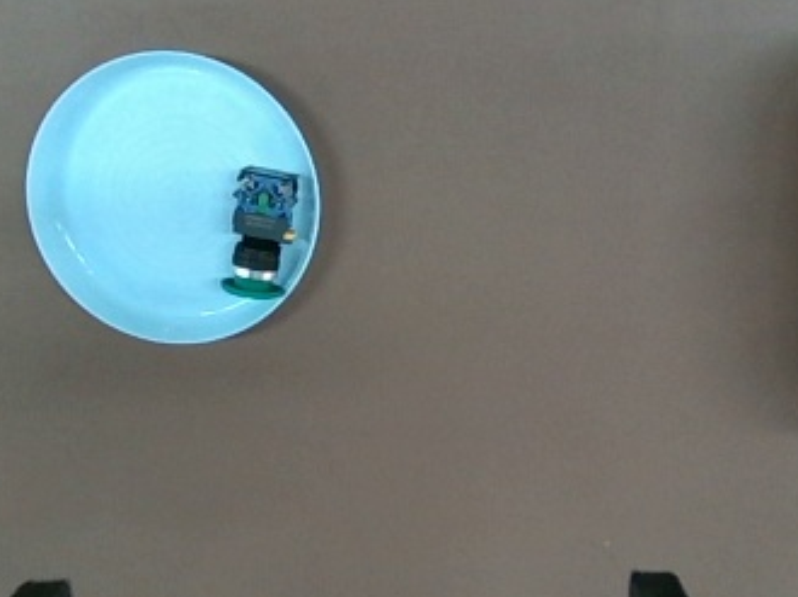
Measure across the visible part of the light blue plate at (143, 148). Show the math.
Physical size: about 18.3 cm
Edges: (174, 51), (174, 342)
Size in pixels = 342 - 51 = 291 px
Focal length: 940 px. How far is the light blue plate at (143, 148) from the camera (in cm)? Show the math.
Depth = focal length * physical size / size in pixels = 940 * 18.3 / 291 = 59.1 cm
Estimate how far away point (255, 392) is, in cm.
62.4
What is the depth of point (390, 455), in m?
0.628
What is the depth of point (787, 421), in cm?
60.8
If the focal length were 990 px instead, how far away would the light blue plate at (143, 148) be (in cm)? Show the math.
Depth = focal length * physical size / size in pixels = 990 * 18.3 / 291 = 62.3 cm
